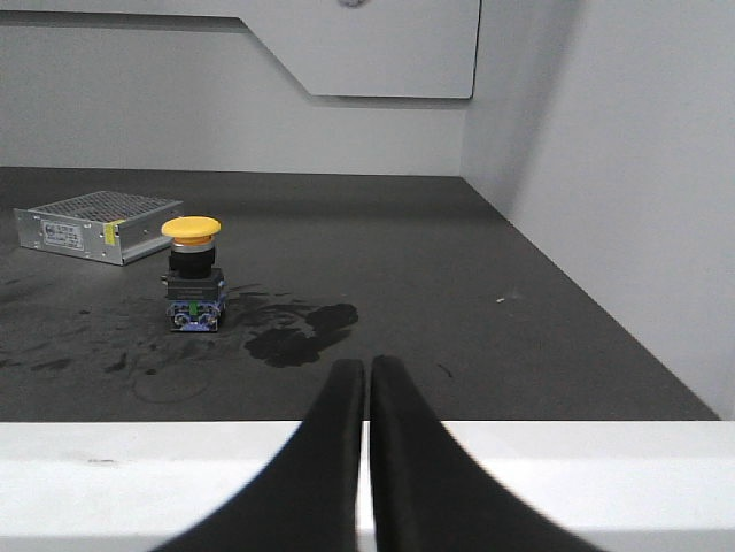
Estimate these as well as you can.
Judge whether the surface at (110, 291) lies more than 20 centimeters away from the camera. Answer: Yes
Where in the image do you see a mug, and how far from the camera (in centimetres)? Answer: There isn't a mug in this view.
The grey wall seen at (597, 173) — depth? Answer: 48.8 centimeters from the camera.
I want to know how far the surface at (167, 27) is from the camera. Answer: The surface at (167, 27) sits about 89.8 centimeters away.
